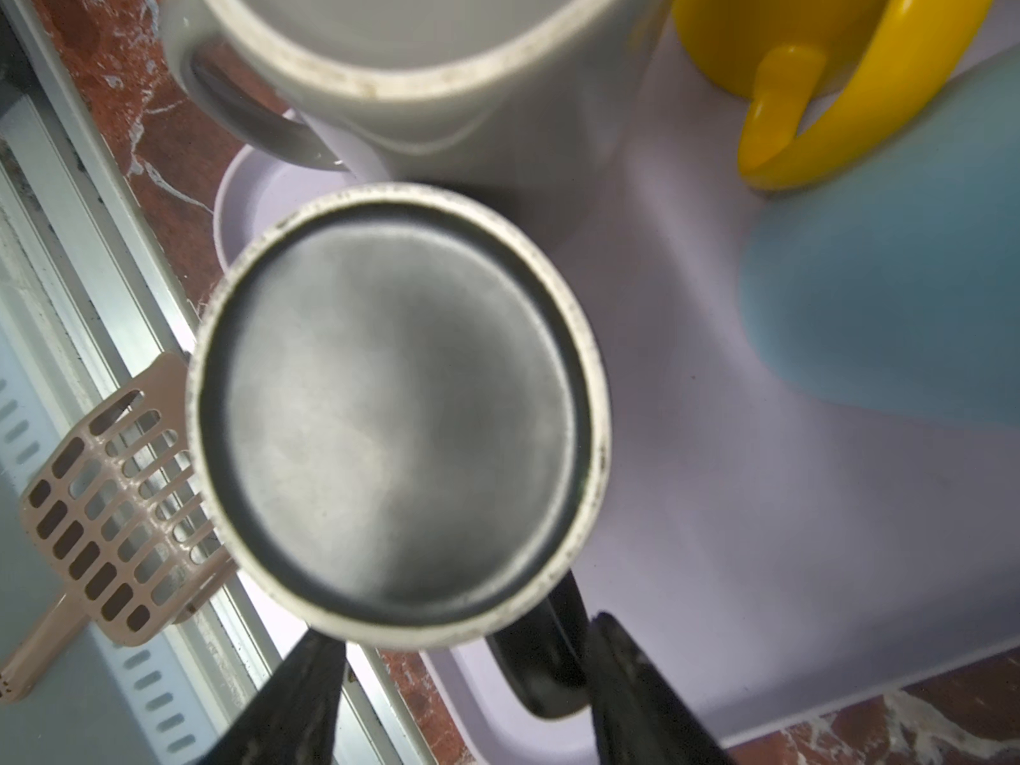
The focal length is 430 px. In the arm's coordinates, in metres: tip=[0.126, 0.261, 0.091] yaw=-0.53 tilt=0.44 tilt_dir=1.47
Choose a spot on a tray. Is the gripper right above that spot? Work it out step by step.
Tray: at (820, 553)
Going straight down, the gripper lands at: (492, 503)
Gap right in the picture ~ 0.119 m
Gap up in the picture ~ -0.010 m
Picture right, in the arm's axes = (cos(yaw), sin(yaw)) = (cos(-0.53), sin(-0.53)) = (0.863, -0.506)
Picture up, in the arm's axes = (-sin(yaw), cos(yaw)) = (0.506, 0.863)
Move = gap right * picture right + gap up * picture up = 0.119 * (0.863, -0.506) + (-0.010) * (0.506, 0.863) = (0.098, -0.069) m
New position = tip + move = (0.126, 0.261) + (0.098, -0.069) = (0.224, 0.192) m
Length of the move = sqrt(0.098**2 + (-0.069)**2) = 0.120 m
Lined up (within 0.02 m)? 0.120 >= 0.02, so no
